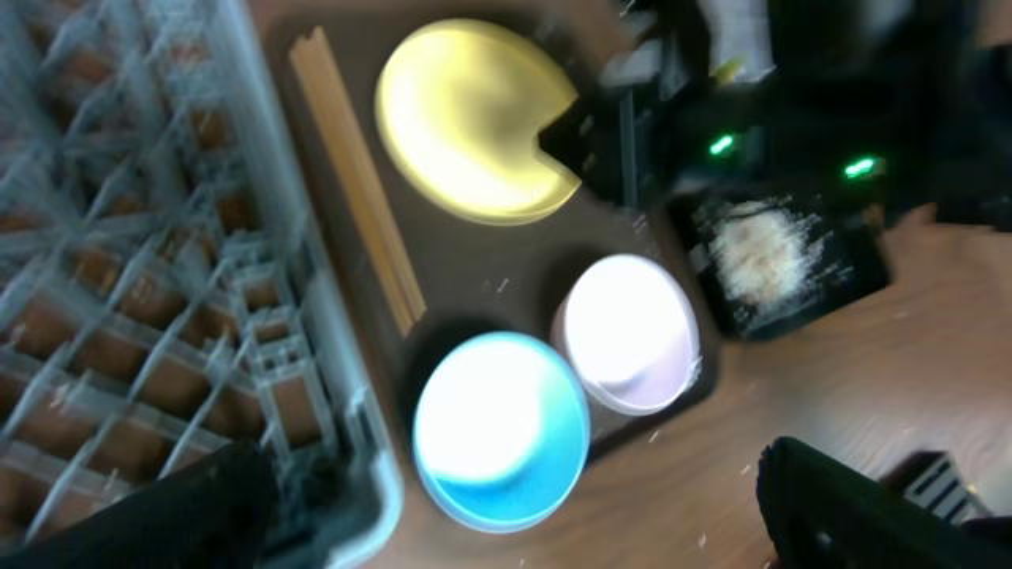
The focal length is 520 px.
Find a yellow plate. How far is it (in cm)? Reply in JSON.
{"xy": [472, 89], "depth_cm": 44.9}
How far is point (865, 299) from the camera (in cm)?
60.8
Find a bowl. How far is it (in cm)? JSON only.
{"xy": [500, 437], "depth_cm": 37.0}
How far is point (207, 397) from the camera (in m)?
0.302
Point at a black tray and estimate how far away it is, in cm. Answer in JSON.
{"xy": [497, 274], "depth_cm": 41.1}
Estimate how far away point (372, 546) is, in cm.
23.6
